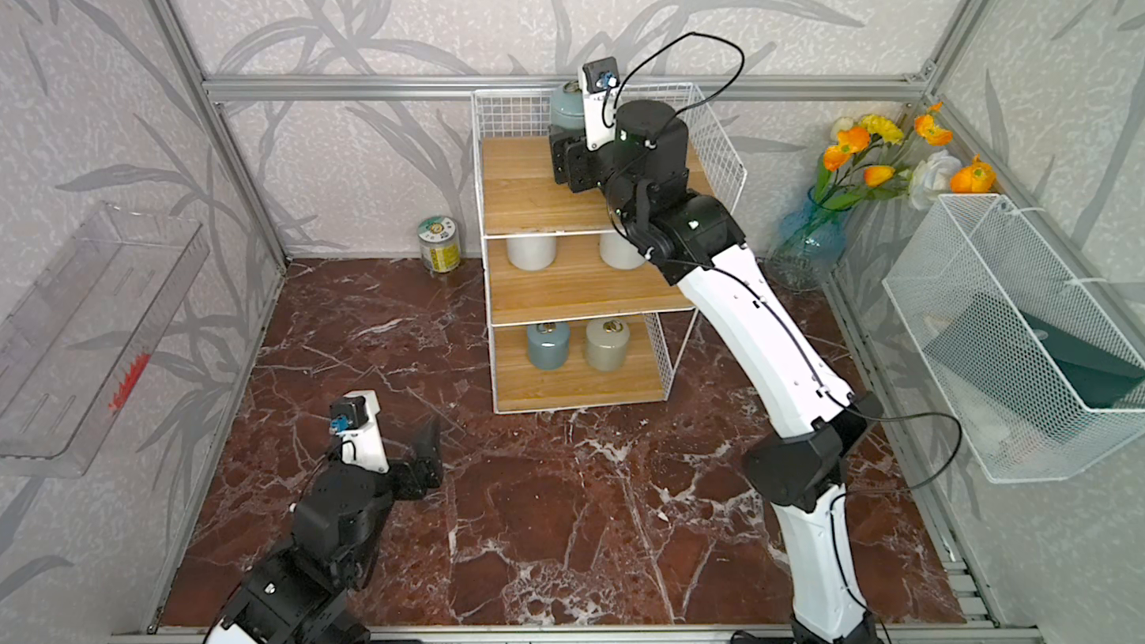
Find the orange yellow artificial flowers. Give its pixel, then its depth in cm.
(869, 157), 105.8 cm
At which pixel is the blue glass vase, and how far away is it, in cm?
(807, 250), 112.6 cm
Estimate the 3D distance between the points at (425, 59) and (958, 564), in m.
1.124
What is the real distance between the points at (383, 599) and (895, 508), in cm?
77.4
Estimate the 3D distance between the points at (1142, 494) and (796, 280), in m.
0.600
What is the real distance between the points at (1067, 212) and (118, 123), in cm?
126.2
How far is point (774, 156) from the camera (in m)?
1.100
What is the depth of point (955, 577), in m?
0.847
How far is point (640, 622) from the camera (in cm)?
79.1
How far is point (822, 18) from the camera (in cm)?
90.1
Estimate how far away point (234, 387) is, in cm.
108.5
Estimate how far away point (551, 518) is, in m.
0.886
